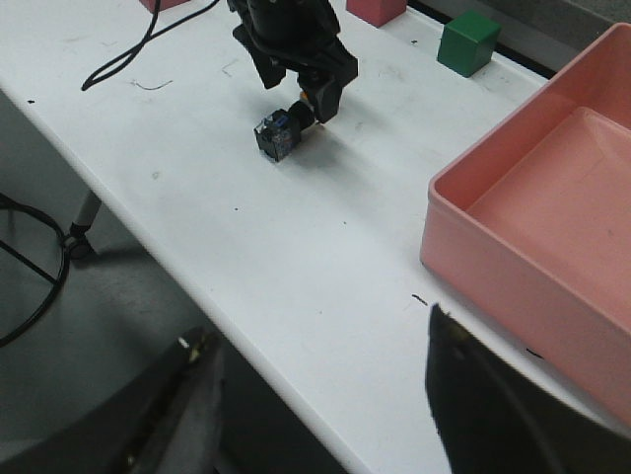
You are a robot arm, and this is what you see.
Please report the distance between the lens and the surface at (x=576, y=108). The camera is 54.3 centimeters from the surface at (x=576, y=108).
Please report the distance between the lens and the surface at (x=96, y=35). The camera is 62.9 centimeters from the surface at (x=96, y=35).
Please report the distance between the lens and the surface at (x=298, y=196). The camera is 48.5 centimeters from the surface at (x=298, y=196).
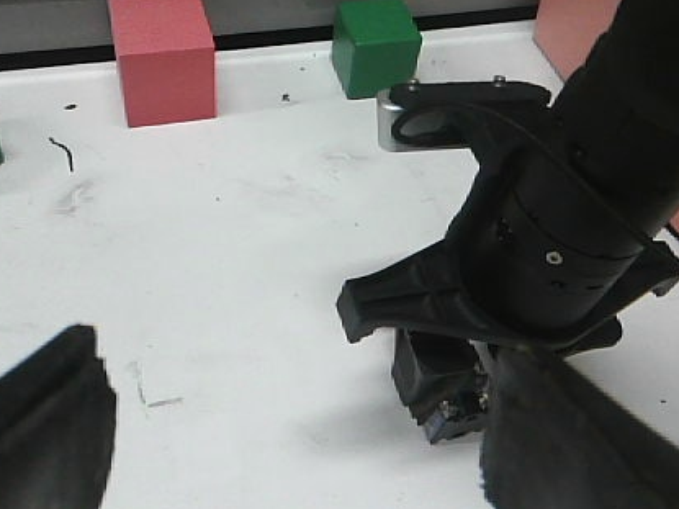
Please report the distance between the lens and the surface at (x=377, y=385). The camera is 42.0 centimeters from the surface at (x=377, y=385).
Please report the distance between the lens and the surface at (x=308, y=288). The camera is 45.4 centimeters from the surface at (x=308, y=288).
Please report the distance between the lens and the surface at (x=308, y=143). The camera is 52.9 centimeters from the surface at (x=308, y=143).
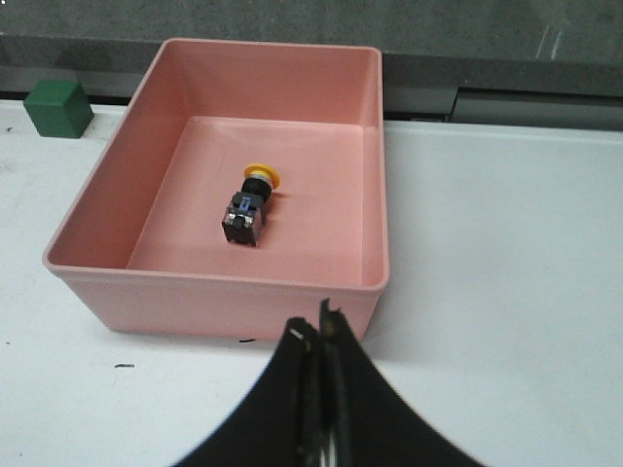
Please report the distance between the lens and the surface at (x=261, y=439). The camera is 6.6 centimeters from the surface at (x=261, y=439).
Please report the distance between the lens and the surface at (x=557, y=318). The camera is 41.8 centimeters from the surface at (x=557, y=318).
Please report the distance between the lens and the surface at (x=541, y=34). The camera is 56.5 centimeters from the surface at (x=541, y=34).
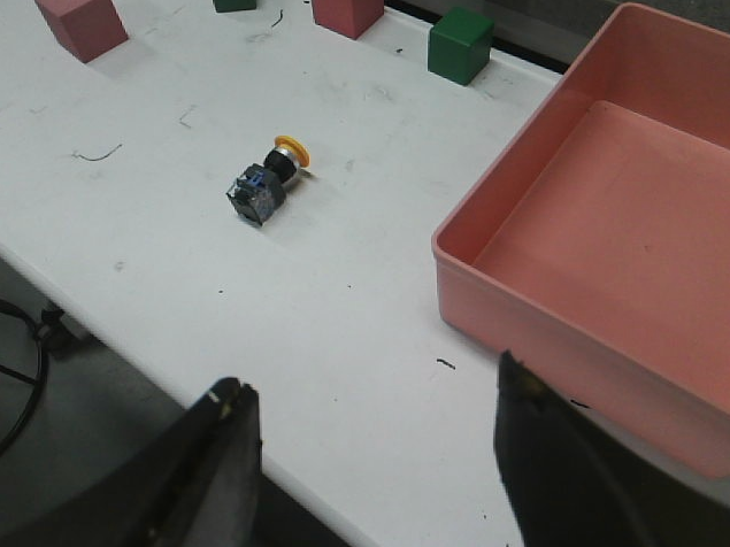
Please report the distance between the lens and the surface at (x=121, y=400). The camera is 117.6 centimeters from the surface at (x=121, y=400).
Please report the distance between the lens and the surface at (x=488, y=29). The camera is 55.7 centimeters from the surface at (x=488, y=29).
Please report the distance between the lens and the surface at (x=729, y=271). The camera is 45.4 centimeters from the surface at (x=729, y=271).
